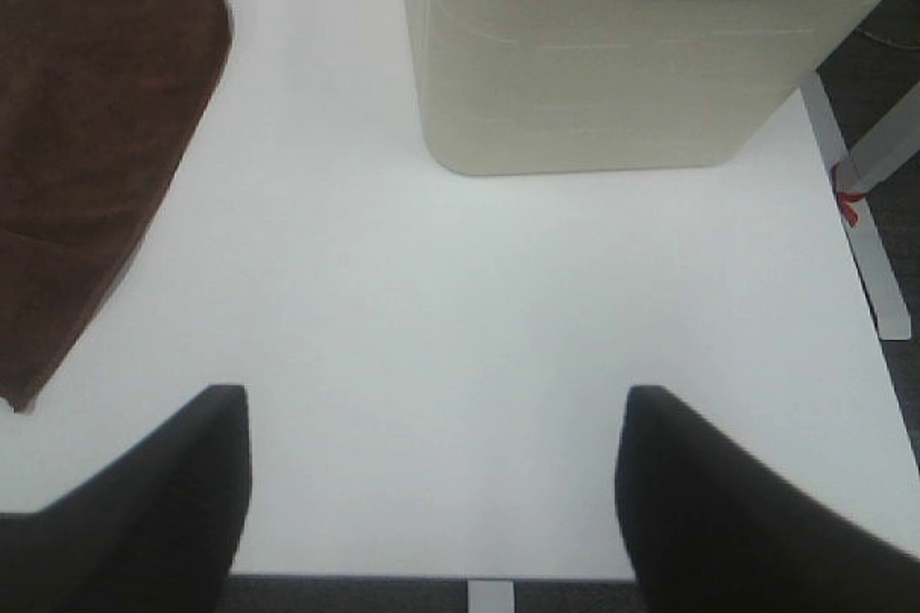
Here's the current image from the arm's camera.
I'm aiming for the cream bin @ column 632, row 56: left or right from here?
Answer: right
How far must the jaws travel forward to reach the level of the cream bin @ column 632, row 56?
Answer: ~11.1 inches
